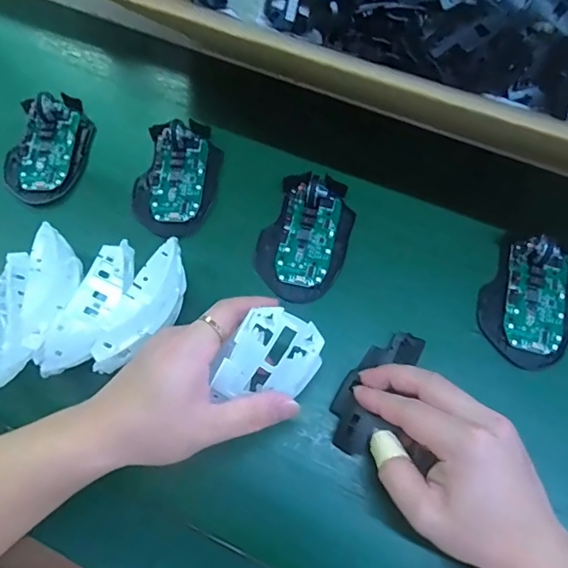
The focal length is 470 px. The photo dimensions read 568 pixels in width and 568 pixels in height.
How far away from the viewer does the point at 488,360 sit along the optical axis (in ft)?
1.233

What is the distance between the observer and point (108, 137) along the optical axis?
2.433 feet

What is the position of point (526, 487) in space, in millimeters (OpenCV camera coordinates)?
(145, 122, 281)

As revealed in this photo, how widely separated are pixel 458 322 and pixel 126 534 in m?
0.303

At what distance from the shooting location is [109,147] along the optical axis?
744 mm

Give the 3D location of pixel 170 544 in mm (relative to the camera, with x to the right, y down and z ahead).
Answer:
(-82, 189, 343)

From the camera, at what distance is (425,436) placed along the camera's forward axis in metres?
0.294

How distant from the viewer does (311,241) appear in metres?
0.411

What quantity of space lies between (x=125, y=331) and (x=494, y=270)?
11.91 inches

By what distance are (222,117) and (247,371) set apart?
513 millimetres

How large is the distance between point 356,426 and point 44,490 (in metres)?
0.203

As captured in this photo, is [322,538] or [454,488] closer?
[454,488]

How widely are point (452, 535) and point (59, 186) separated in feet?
1.387

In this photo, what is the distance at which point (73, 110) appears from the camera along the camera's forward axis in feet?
1.551

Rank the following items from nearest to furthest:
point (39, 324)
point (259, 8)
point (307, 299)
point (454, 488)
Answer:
point (454, 488) → point (39, 324) → point (307, 299) → point (259, 8)

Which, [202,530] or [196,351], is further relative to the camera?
[202,530]

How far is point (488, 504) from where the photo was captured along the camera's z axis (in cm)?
27.0

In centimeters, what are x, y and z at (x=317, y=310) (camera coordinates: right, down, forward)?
(3.0, 2.3, 42.0)

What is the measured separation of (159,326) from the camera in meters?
0.349

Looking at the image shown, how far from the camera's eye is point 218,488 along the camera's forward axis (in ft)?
1.178

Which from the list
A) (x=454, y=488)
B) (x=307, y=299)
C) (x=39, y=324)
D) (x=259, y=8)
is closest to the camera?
(x=454, y=488)

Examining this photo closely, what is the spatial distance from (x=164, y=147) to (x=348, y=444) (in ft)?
1.016
